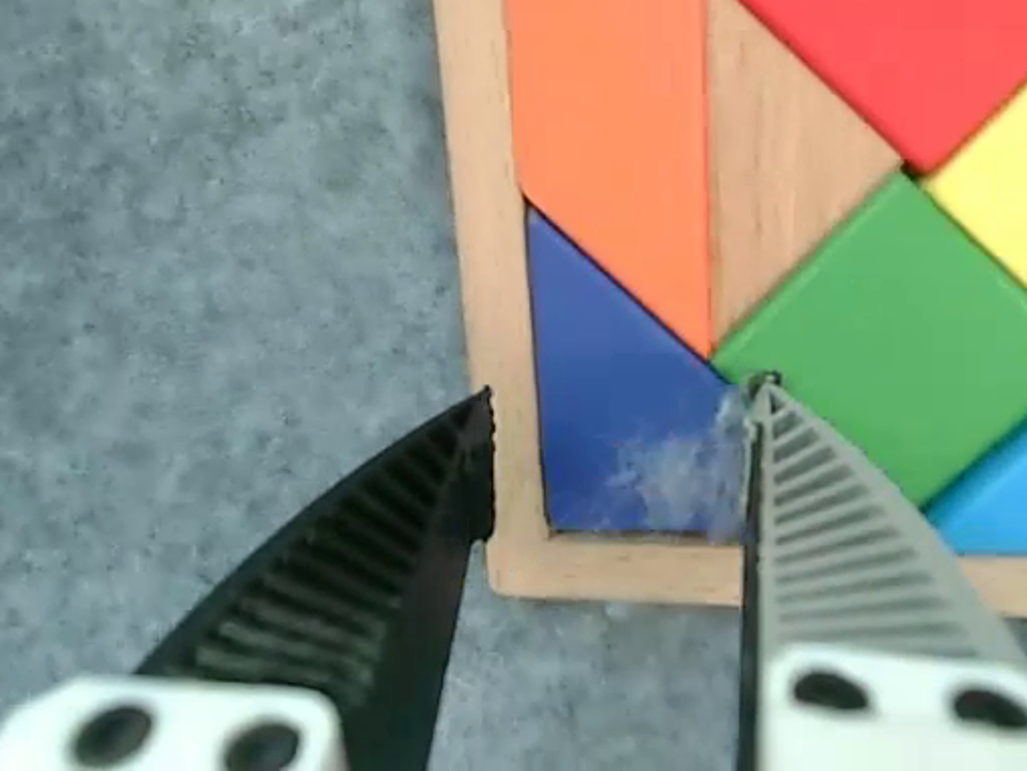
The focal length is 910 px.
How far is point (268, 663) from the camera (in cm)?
8.1
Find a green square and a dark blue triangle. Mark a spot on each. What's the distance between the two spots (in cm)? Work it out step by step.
Green square: pixel (909, 339), depth ≈ 11.7 cm
Dark blue triangle: pixel (607, 387), depth ≈ 12.9 cm
Gap across the image ≈ 3.9 cm
Depth gap = 12.9 − 11.7 = 1.2 cm
Distance = √(gap across the image² + depth gap²) = √(3.9² + 1.2²) = 4.1 cm
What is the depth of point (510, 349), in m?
0.129
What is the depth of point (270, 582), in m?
0.091
